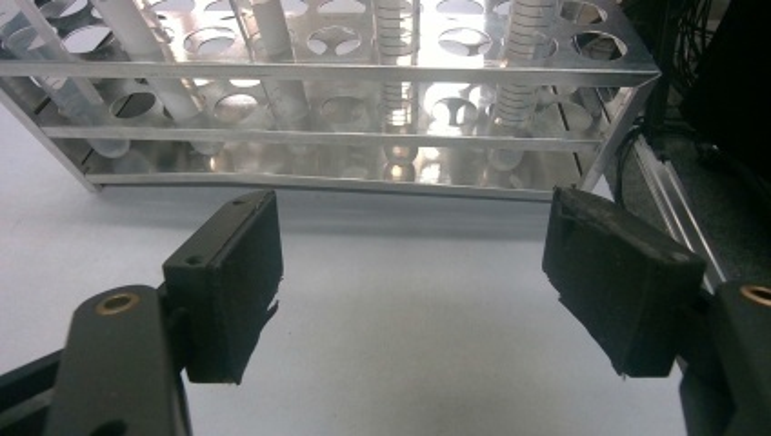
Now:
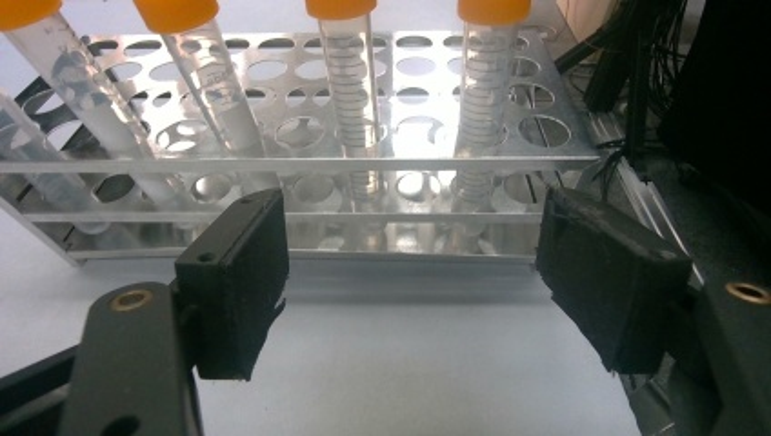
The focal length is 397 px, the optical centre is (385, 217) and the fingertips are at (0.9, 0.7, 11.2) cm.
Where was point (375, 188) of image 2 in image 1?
[408, 108]
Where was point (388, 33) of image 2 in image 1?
out of view
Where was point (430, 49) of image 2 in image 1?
out of view
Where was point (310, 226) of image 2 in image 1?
[335, 149]
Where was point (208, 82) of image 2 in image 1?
out of view
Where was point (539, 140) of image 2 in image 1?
[591, 57]
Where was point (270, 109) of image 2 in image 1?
[303, 18]
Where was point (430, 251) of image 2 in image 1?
[460, 180]
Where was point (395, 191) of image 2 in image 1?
[427, 114]
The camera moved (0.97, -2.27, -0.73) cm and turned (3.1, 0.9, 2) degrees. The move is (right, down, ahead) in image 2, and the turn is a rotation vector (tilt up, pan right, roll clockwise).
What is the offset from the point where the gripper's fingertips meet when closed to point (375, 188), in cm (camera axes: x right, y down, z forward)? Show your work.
Same point in image 1: (408, 108)
Lens distortion: small
With the camera's turn undone = (408, 108) rotated by (-3.1, -0.9, -2) degrees = (398, 130)
Parallax in y = 130 − 188 = -58 px
Pixels from centre = 130 − 217 = -87 px
Depth = (focal length × move down − pixels from centre × move ahead) ÷ parallax = (397 × (-2.27) − (-87) × (-0.73)) ÷ (-58) = (-901.19 − 63.51) ÷ (-58) = -964.7 ÷ (-58) = 16.6 cm
Right of the camera = (x − centre x) × depth ÷ focal length = (375 − 385) × 16.6 ÷ 397 = -0.4 cm
Down from the camera = (y − centre y) × depth ÷ focal length = (188 − 217) × 16.6 ÷ 397 = -1.2 cm
From the fingertips = (right, down, depth) − fingertips = (-0.4, -1.2, 16.6) − (0.9, 0.7, 11.2) = (-1.3, -1.9, 5.4) cm
Between the fingers? no
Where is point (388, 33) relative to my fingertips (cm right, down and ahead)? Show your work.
Same point in image 1: out of view, so can't triangulate
Estimated depth ≈ 20.2 cm
Right of the camera = (x − centre x) × depth ÷ focal length = (388 − 385) × 20.2 ÷ 397 = 0.2 cm
Down from the camera = (y − centre y) × depth ÷ focal length = (33 − 217) × 20.2 ÷ 397 = -9.4 cm
From the fingertips = (right, down, depth) − fingertips = (0.2, -9.4, 20.2) − (0.9, 0.7, 11.2) = (-0.7, -10.1, 9.0) cm
Between the fingers? no
